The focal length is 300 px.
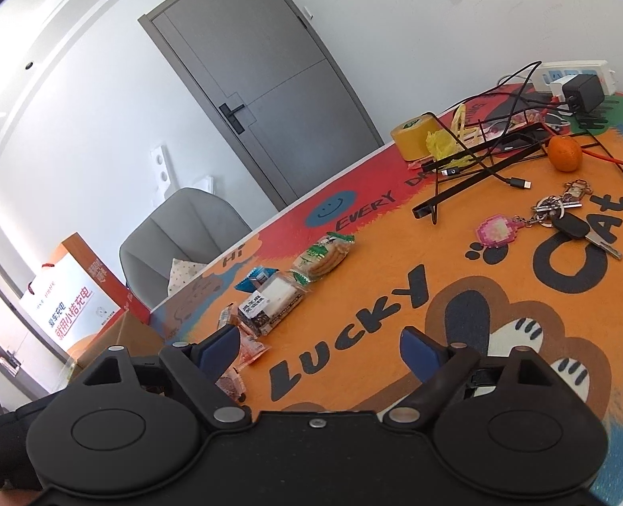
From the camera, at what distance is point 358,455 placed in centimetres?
4.5

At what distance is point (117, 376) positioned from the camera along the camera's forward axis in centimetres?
7.6

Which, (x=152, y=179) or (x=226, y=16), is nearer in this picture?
(x=226, y=16)

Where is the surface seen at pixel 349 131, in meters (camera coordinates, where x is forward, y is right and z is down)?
(1.875, 0.251, -0.819)

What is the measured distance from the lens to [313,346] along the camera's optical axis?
26.3cm

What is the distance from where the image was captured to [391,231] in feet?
1.081

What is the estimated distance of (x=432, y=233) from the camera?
28.6 centimetres

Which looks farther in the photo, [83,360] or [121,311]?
[121,311]

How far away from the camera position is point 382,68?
115.3 centimetres

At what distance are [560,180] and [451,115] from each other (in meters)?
0.351

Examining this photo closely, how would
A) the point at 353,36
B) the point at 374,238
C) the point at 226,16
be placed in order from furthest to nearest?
the point at 226,16 > the point at 353,36 > the point at 374,238

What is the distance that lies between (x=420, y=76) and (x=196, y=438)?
1206mm

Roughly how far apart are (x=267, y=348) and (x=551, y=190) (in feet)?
1.079

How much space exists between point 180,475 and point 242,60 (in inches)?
79.50

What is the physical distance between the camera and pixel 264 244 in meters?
0.517

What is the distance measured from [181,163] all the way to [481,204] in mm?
1916

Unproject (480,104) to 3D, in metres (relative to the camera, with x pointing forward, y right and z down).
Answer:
(0.480, 0.341, -0.304)

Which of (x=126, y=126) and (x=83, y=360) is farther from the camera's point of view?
(x=126, y=126)

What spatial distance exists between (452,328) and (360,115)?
6.315 feet

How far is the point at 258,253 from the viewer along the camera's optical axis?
1.650 ft

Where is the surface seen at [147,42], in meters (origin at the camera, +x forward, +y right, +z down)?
(1.366, -1.088, -1.389)

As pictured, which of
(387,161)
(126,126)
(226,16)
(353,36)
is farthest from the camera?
(126,126)

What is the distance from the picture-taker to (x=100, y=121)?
1524mm
